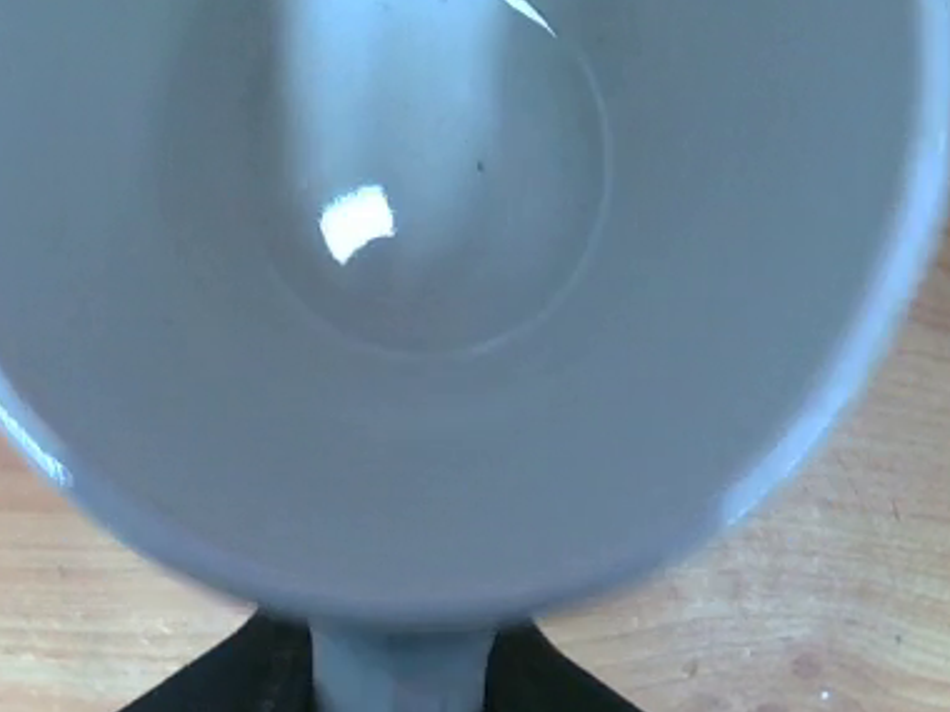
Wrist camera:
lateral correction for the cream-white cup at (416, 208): Right: 0.2 centimetres.
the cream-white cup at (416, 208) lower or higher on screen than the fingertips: Higher.
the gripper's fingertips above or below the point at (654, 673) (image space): Above.
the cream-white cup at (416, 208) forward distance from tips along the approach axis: 4.2 centimetres.
